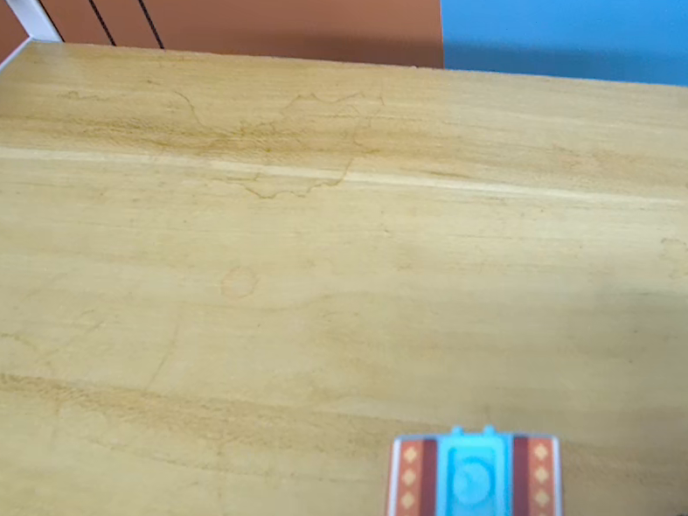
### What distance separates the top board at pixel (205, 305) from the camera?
It's roughly 16.7 cm from the lens.

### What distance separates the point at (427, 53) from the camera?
It's roughly 39.7 cm from the lens.

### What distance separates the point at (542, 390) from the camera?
It's roughly 13.3 cm from the lens.

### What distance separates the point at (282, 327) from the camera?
It's roughly 15.8 cm from the lens.

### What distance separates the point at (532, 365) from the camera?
It's roughly 13.7 cm from the lens.

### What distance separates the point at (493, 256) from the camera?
It's roughly 15.7 cm from the lens.

